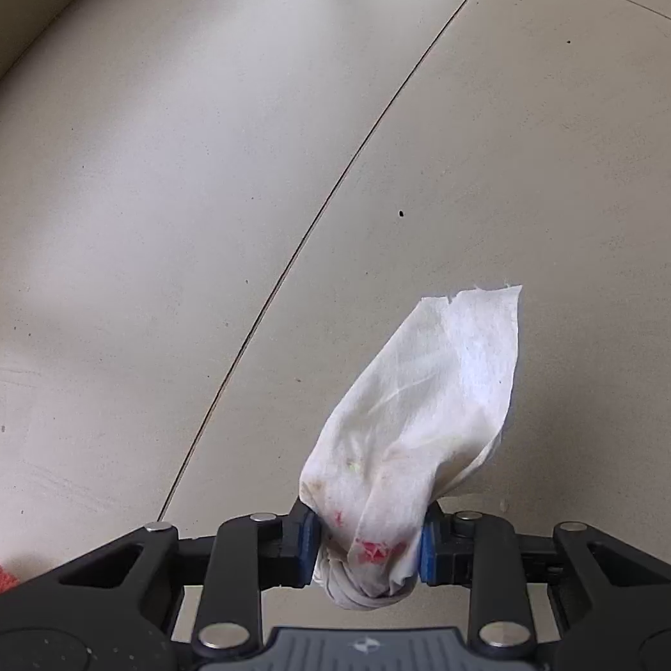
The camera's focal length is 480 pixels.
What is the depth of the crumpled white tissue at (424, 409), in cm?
13.5
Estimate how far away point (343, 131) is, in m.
0.249
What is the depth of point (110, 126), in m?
0.285
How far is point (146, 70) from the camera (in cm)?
29.5
